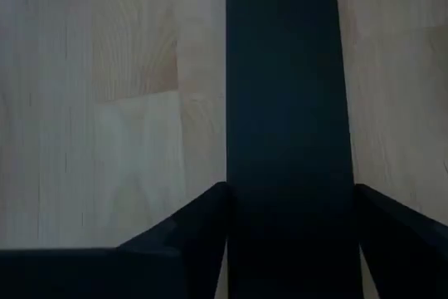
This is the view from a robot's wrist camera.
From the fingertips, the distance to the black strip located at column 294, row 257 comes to 2.4 cm.
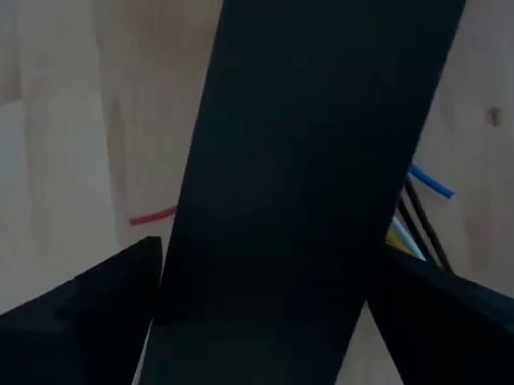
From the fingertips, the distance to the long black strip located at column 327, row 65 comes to 5.9 cm.
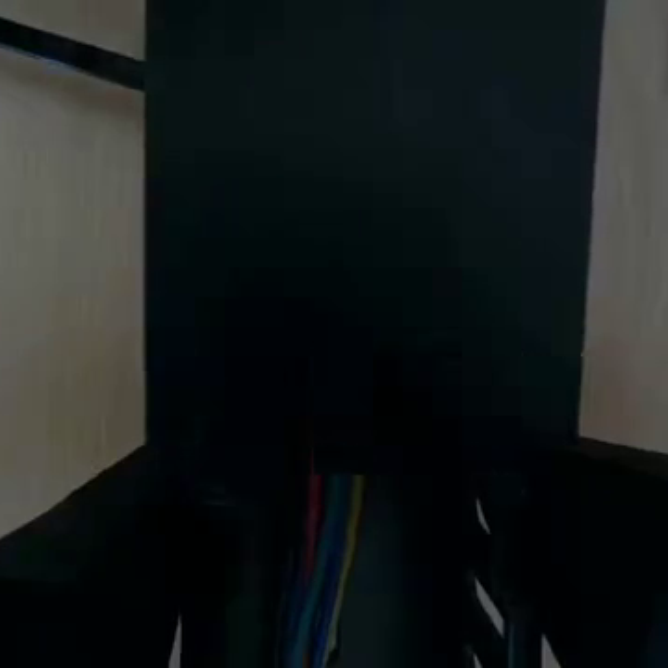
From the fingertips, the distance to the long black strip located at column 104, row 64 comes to 8.6 cm.
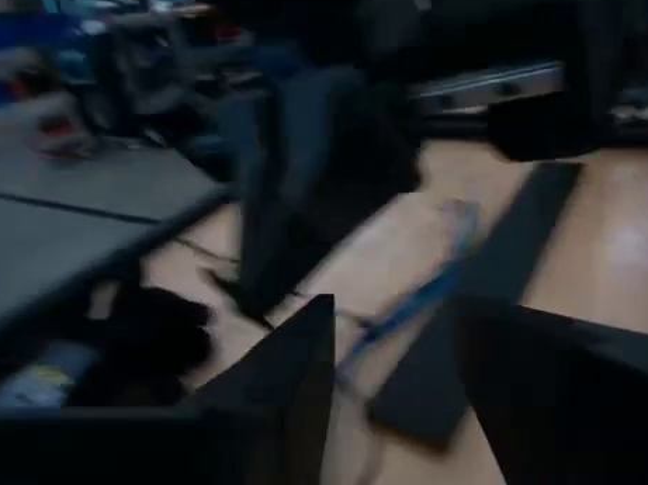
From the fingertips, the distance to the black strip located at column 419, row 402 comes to 16.0 cm.
